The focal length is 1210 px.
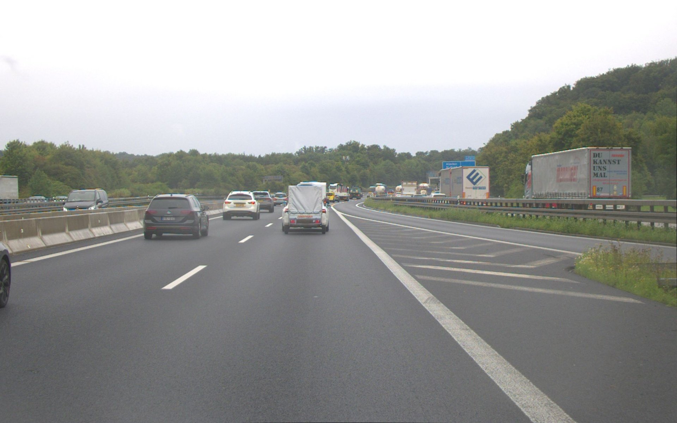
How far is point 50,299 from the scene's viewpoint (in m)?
16.6

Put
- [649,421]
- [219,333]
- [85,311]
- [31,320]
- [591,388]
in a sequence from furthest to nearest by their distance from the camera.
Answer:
[85,311]
[31,320]
[219,333]
[591,388]
[649,421]

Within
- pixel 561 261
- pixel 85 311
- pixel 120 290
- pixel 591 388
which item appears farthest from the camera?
pixel 561 261

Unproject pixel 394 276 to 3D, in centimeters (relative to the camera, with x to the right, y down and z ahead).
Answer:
(105, 124, 2189)

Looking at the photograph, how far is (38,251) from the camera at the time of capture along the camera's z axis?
2944 centimetres

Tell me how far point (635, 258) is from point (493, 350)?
1344cm

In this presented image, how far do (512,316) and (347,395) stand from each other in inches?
237

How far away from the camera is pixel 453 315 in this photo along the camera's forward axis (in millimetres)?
14975

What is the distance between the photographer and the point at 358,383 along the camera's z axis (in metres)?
9.54

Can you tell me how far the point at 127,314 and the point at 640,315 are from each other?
634 centimetres

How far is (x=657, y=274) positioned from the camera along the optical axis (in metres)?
19.7

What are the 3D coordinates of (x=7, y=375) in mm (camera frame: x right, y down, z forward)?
(-2698, 1371, 9910)

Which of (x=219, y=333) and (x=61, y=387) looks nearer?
(x=61, y=387)

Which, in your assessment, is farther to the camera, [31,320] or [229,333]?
[31,320]

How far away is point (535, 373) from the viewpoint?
10149 millimetres

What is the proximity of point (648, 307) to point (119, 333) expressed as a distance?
24.2 ft

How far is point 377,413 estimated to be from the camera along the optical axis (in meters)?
8.35

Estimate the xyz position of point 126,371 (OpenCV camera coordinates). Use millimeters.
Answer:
(-1771, 1373, 10171)

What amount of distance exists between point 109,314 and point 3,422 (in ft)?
22.9

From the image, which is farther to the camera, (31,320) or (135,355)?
(31,320)

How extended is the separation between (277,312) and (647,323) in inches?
176

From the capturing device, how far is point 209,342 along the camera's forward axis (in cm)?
1219

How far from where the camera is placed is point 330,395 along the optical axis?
9.05 meters
